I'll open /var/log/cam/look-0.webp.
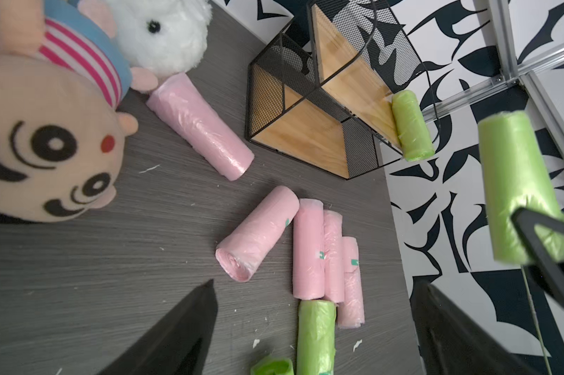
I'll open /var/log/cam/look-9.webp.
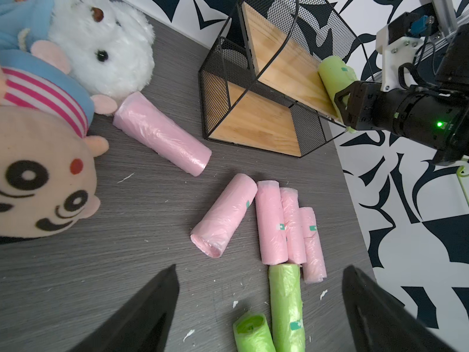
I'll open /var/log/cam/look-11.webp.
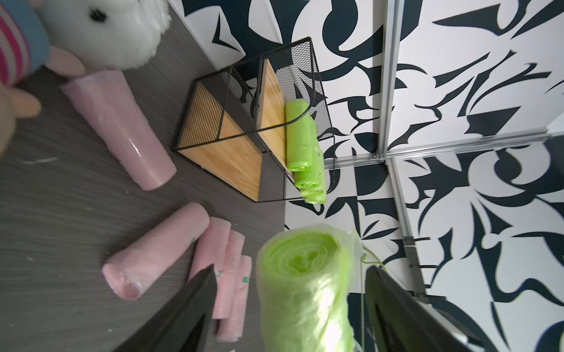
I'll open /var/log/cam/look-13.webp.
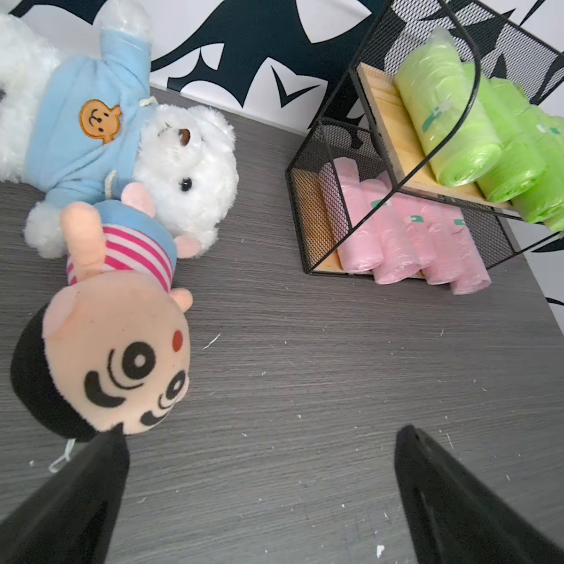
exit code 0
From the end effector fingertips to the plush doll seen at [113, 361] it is 119 mm.
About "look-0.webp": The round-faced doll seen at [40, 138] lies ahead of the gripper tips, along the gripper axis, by 71 mm.
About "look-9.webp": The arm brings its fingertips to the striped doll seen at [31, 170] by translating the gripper 172 mm left, 20 mm up and 71 mm forward.
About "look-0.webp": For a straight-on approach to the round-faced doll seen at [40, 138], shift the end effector 163 mm left and 38 mm up.
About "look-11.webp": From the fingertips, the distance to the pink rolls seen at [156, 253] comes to 230 mm.
